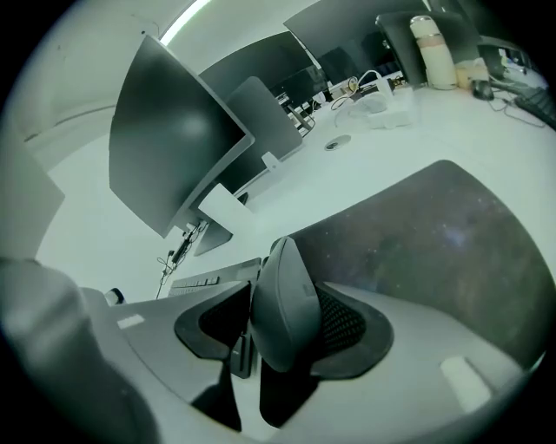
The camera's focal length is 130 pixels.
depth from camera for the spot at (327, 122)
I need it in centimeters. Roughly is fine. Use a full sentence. The z-distance from the camera to the spot at (327, 122) is 40 cm.
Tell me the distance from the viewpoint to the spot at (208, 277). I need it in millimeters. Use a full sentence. The camera sees the spot at (208, 277) at a depth of 209 mm.
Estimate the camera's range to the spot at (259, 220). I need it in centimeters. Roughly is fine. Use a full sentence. The distance between the lens and the spot at (259, 220) is 26 cm.
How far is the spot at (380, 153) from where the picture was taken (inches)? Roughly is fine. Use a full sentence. The camera is separated from the spot at (380, 153) by 6 in.
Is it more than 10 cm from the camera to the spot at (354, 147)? yes
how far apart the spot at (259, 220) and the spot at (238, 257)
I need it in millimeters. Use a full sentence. The direct distance between the spot at (259, 220) and the spot at (238, 257) works out to 80 mm.
